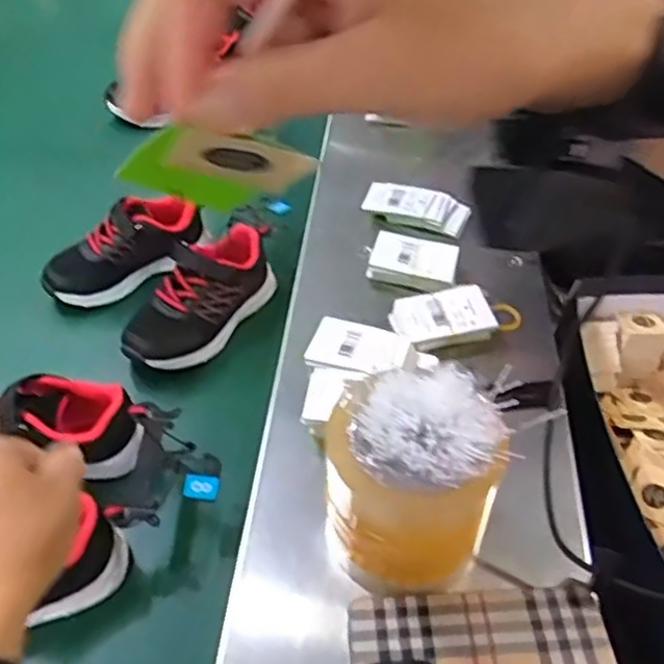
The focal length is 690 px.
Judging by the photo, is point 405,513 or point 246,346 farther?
point 246,346

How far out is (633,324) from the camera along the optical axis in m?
0.724

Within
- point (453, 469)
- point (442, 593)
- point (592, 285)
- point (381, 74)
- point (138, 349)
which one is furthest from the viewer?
point (592, 285)

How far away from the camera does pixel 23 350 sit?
64.4 centimetres

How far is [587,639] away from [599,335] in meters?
0.370

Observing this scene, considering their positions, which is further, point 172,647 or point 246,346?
point 246,346

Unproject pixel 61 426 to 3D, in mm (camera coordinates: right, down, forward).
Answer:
(-206, 72, 528)

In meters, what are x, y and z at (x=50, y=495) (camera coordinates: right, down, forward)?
(-0.114, 0.066, 0.279)

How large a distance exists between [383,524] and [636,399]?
1.438 feet

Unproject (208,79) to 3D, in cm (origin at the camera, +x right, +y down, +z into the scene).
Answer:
(-3.3, -6.8, 18.7)

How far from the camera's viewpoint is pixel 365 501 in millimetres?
388

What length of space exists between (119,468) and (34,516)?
0.924 feet

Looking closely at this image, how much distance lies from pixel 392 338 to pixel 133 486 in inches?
9.45

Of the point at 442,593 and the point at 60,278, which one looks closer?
the point at 442,593

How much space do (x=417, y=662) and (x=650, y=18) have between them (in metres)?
0.364

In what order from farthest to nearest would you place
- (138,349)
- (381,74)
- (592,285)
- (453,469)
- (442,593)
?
1. (592,285)
2. (138,349)
3. (442,593)
4. (453,469)
5. (381,74)

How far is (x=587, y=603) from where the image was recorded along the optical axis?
442 millimetres

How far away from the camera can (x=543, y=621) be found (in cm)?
43.6

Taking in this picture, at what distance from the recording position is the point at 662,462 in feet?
2.058

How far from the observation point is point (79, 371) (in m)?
0.658

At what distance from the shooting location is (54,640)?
0.458 meters

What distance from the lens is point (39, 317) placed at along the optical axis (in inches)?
25.74

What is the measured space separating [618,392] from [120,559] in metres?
0.523
